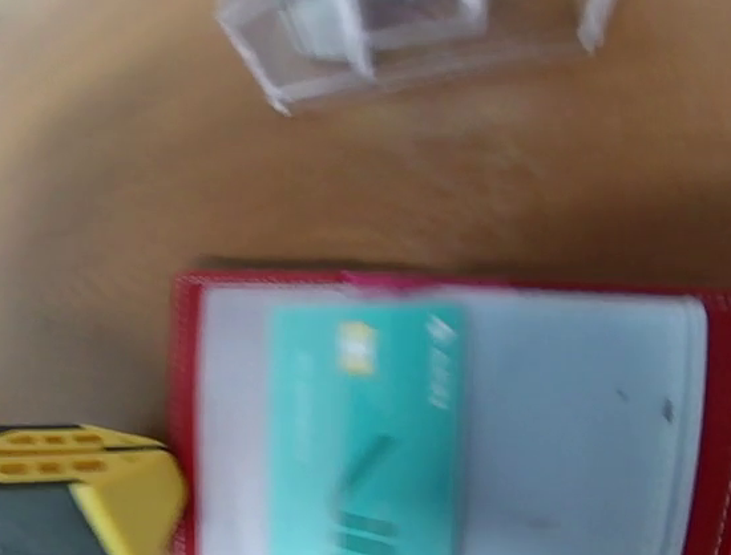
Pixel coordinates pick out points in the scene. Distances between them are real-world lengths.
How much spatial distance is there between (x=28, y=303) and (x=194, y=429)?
0.137 metres

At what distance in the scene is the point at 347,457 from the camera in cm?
13.2

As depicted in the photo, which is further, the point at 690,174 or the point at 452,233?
the point at 452,233

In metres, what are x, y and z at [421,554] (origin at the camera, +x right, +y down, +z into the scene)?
(0.013, 0.065, 0.119)

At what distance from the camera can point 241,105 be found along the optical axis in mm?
177

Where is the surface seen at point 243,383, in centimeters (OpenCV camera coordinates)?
(-3.4, 2.9, 15.2)

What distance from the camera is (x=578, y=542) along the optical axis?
10.3 cm

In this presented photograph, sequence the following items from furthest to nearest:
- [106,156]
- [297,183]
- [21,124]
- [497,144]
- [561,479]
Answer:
[21,124]
[106,156]
[297,183]
[497,144]
[561,479]

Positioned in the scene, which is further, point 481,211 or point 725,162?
point 481,211

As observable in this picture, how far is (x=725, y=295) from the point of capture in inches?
4.10

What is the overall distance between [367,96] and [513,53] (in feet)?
0.142

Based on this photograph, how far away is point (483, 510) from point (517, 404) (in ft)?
0.083

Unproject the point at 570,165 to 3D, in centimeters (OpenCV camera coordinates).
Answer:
(4.9, -2.7, 12.6)

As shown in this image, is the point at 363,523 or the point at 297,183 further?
the point at 297,183

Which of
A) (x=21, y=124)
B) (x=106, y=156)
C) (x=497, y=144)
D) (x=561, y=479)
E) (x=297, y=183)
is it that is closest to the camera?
(x=561, y=479)

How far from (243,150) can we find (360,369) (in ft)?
0.275

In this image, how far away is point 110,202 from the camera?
20.5 centimetres

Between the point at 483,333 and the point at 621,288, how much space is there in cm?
3.3

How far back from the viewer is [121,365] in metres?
0.191

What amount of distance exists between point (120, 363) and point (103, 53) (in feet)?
0.480

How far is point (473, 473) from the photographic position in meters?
0.117

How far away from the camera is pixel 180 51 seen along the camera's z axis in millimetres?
198

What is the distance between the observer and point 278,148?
0.548ft
